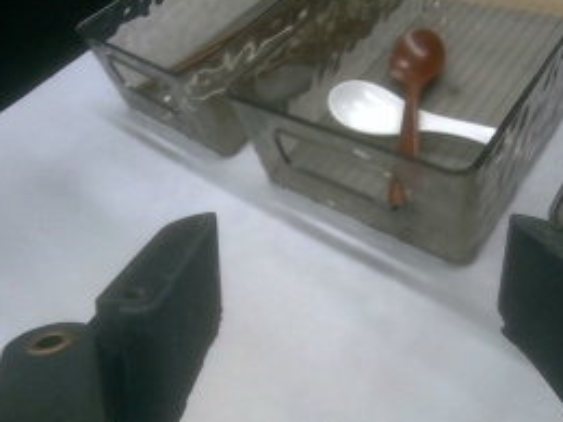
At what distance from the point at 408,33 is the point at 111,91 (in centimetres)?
28.4

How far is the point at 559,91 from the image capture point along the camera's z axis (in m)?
0.25

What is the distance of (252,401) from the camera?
0.774ft

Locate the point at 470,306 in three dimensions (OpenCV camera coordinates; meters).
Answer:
(0.096, 0.048, 0.231)

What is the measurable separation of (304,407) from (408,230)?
10.5cm

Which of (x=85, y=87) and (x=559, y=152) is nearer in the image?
(x=559, y=152)

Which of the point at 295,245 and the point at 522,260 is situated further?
the point at 295,245

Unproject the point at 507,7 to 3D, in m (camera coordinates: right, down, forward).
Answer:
(0.185, -0.167, 0.370)

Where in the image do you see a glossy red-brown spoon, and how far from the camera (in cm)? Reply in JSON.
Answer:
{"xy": [412, 72], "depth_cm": 32.8}

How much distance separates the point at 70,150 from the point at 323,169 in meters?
0.26

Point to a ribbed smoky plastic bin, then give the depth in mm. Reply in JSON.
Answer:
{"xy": [464, 206], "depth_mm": 204}

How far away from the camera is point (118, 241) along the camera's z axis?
13.23 inches

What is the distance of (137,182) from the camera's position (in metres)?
0.37

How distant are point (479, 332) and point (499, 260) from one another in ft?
0.14

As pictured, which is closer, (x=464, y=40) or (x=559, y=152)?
(x=559, y=152)

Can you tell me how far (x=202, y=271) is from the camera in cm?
8.4

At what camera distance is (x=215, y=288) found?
9.0 centimetres

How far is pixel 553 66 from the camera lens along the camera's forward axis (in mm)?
223

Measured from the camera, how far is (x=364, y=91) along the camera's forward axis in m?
0.33
